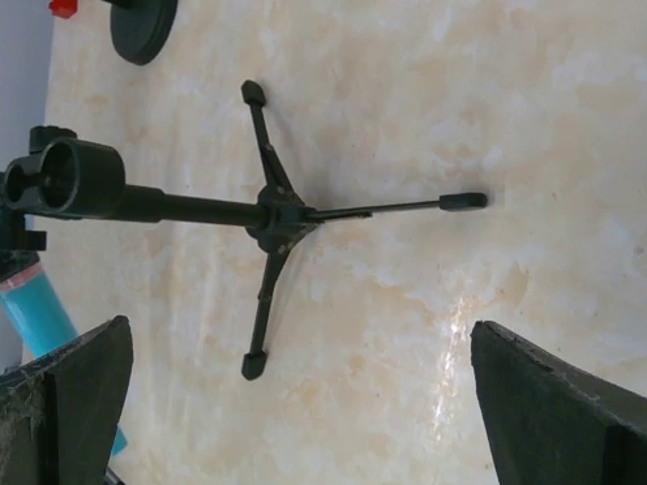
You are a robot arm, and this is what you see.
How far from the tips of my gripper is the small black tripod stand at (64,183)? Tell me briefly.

My estimate: 11.6 centimetres.

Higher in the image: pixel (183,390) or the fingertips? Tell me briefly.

In the image, the fingertips appear higher than pixel (183,390).

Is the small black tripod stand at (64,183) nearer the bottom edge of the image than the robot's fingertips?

No.

